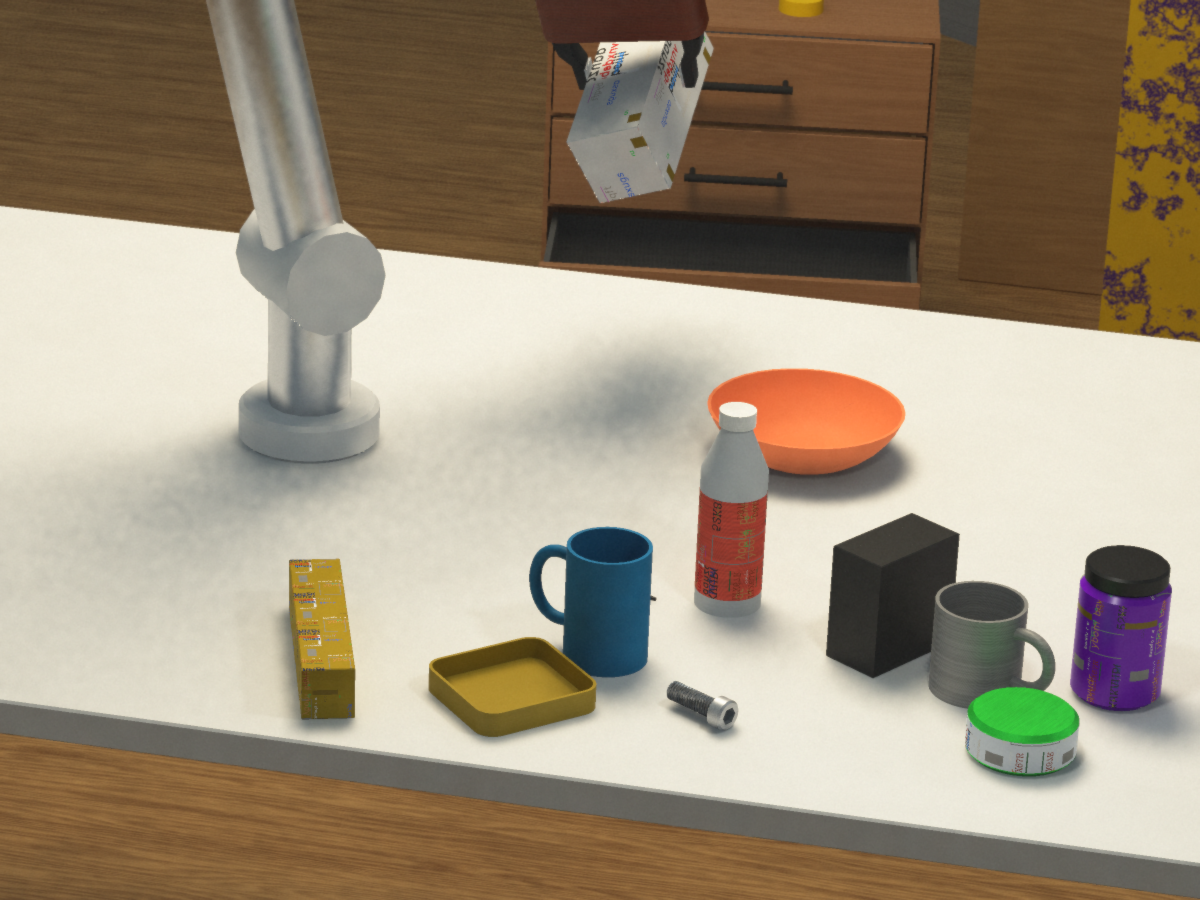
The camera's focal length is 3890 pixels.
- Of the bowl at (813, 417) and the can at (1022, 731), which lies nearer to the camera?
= can
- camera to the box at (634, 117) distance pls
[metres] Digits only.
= 3.39
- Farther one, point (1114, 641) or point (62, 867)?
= point (62, 867)
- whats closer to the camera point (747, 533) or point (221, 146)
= point (747, 533)
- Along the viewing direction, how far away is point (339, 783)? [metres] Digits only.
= 4.53
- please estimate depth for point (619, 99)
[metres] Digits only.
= 3.42
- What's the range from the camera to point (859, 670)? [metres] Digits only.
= 3.07
